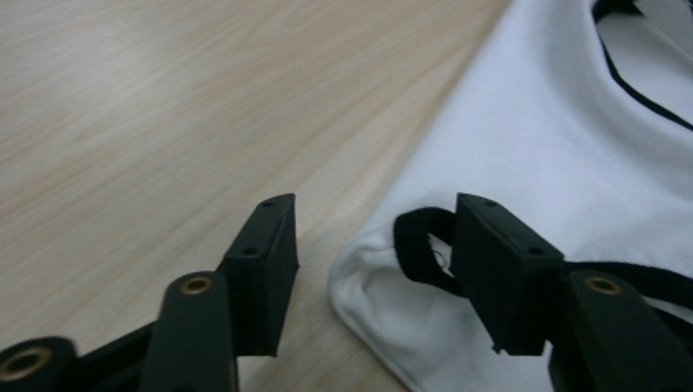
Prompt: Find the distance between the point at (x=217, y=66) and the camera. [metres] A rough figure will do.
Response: 0.15 m from the camera.

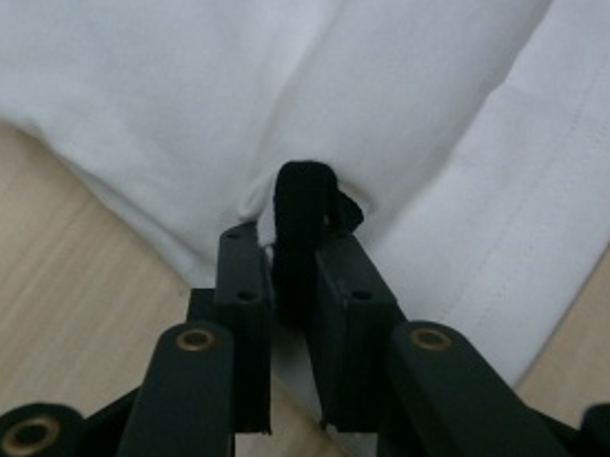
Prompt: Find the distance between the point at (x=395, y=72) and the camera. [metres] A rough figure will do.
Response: 0.12 m from the camera.

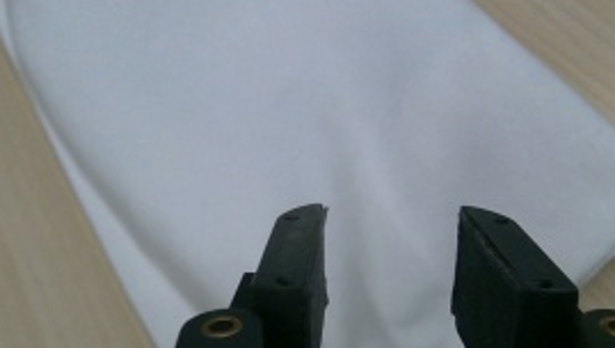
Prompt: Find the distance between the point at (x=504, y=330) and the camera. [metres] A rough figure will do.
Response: 0.07 m from the camera.

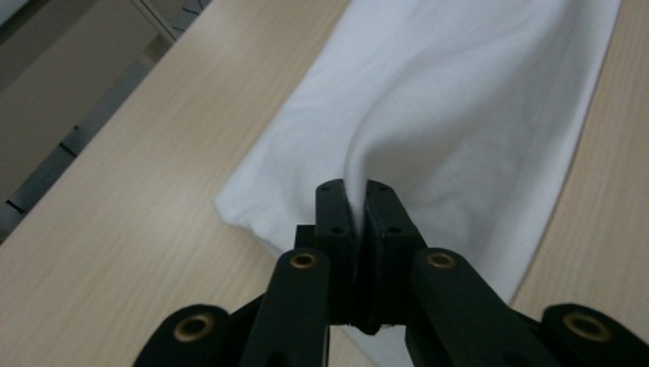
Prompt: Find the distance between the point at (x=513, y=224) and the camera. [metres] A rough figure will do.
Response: 0.16 m from the camera.

